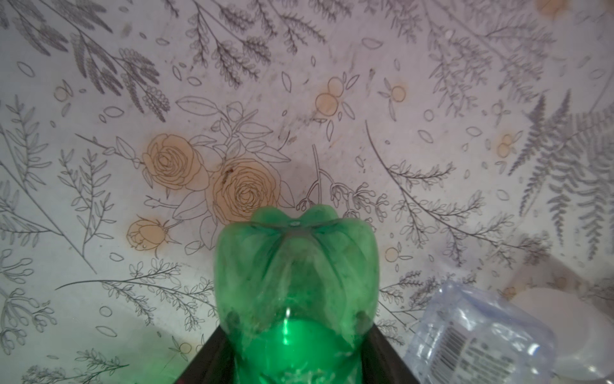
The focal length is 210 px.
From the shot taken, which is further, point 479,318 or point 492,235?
point 492,235

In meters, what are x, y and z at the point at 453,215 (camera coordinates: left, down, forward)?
(-0.097, 0.010, 0.135)

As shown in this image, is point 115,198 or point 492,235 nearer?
point 115,198

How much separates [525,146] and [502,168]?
1.9cm

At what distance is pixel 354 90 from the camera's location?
118 mm

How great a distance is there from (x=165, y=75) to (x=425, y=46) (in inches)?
5.45

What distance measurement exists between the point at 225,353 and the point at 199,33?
5.21 inches

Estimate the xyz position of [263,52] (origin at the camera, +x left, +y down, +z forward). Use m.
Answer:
(0.019, -0.071, 0.110)

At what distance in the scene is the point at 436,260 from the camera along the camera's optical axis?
13.8 cm

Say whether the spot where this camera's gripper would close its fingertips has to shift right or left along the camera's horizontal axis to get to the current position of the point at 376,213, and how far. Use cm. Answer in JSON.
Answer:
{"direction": "right", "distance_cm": 4.6}

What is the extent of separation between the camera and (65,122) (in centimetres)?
10.4

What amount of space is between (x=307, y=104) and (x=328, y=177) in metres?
0.039

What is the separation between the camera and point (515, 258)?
0.476ft

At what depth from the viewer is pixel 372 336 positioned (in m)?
0.078

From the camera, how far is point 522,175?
137 mm

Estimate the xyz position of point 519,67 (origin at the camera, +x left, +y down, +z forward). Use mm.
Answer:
(-130, -73, 127)

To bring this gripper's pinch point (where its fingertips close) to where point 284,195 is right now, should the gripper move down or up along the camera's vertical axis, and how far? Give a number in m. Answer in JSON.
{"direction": "up", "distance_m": 0.052}

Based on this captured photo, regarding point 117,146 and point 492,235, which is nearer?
point 117,146

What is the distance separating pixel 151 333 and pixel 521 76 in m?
0.259

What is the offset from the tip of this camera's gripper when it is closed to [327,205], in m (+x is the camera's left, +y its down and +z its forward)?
(-0.016, -0.047, 0.029)

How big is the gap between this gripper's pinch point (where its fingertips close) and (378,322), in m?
0.072

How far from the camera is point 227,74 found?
0.110 metres

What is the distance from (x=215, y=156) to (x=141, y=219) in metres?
0.050

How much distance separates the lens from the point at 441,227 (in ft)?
0.444

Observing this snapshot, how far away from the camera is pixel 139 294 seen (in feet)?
0.392
